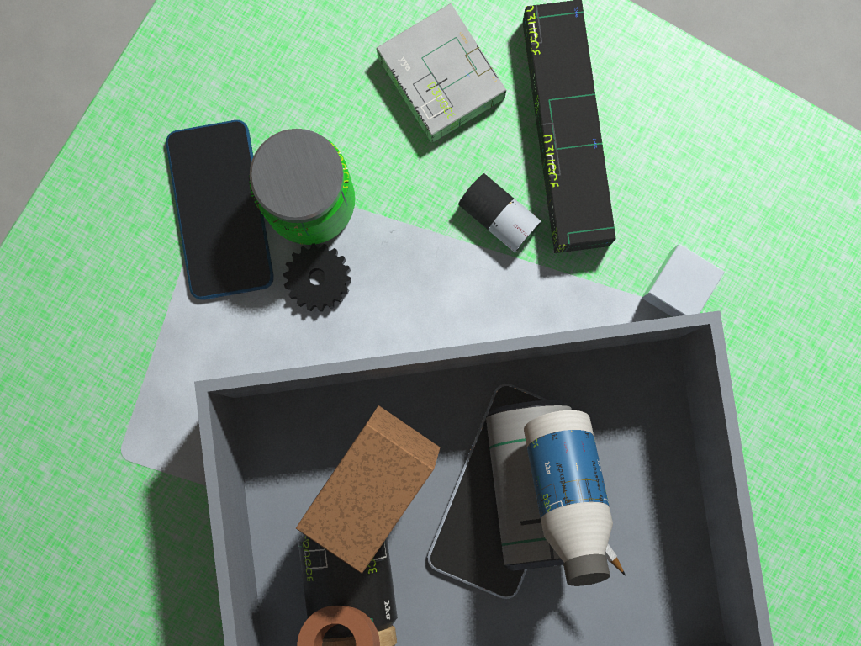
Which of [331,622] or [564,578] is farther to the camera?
[564,578]

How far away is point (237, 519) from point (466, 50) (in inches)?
16.33

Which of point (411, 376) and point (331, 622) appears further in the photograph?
point (411, 376)

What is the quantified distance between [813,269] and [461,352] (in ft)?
1.06

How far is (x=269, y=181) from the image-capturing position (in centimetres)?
91.3

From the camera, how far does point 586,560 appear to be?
0.83 metres

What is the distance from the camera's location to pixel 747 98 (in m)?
1.02

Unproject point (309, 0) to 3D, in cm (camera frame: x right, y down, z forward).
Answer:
(-10.2, -27.0, 103.1)

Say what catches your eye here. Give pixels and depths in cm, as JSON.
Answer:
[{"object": "block", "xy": [683, 283], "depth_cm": 96.9}, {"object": "phone", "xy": [219, 210], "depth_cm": 100.5}]

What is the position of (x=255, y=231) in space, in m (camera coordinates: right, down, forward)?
(-0.143, -0.074, 1.003)

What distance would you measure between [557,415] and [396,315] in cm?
19.2

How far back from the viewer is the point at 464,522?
97.6cm

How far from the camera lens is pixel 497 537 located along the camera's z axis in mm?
975

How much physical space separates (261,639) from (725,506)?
37.4 cm

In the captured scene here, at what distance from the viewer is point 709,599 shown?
38.47 inches

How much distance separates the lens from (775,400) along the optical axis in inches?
39.21

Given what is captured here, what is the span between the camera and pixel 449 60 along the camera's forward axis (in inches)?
39.27

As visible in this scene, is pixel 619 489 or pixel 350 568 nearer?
pixel 350 568
